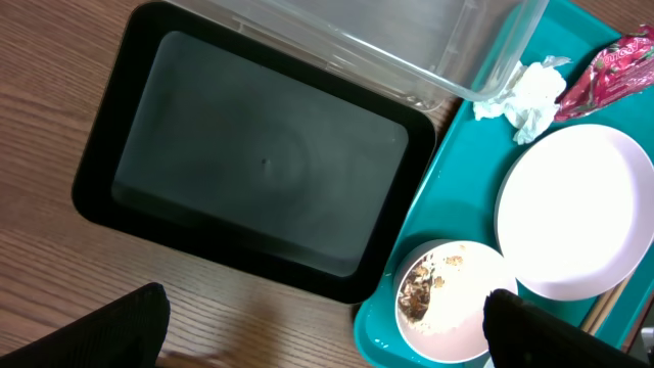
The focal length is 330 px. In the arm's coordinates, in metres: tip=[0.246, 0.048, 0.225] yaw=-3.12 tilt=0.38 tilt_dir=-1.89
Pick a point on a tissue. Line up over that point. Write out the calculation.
Tissue: at (525, 101)
Going straight down, the gripper lands at: (295, 195)
Offset right in the image ~ 0.216 m
Offset up in the image ~ 0.092 m
Image right, in the arm's axes = (cos(yaw), sin(yaw)) = (cos(-3.12), sin(-3.12)) = (-1.000, -0.022)
Image up, in the arm's axes = (-sin(yaw), cos(yaw)) = (0.022, -1.000)
Move = offset right * image right + offset up * image up = 0.216 * (-1.000, -0.022) + 0.092 * (0.022, -1.000) = (-0.214, -0.097) m
Goal = tip + move = (0.246, 0.048) + (-0.214, -0.097) = (0.032, -0.049) m
Length of the move = sqrt((-0.214)**2 + (-0.097)**2) = 0.235 m
Lined up to begin with (within 0.02 m)? 0.235 >= 0.02, so no
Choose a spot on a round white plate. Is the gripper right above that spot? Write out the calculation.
Round white plate: at (575, 211)
Going straight down, the gripper lands at: (295, 195)
Offset right in the image ~ 0.303 m
Offset up in the image ~ -0.018 m
Image right, in the arm's axes = (cos(yaw), sin(yaw)) = (cos(-3.12), sin(-3.12)) = (-1.000, -0.022)
Image up, in the arm's axes = (-sin(yaw), cos(yaw)) = (0.022, -1.000)
Move = offset right * image right + offset up * image up = 0.303 * (-1.000, -0.022) + (-0.018) * (0.022, -1.000) = (-0.303, 0.011) m
Goal = tip + move = (0.246, 0.048) + (-0.303, 0.011) = (-0.057, 0.059) m
Length of the move = sqrt((-0.303)**2 + 0.011**2) = 0.303 m
Lined up (within 0.02 m)? 0.303 >= 0.02, so no
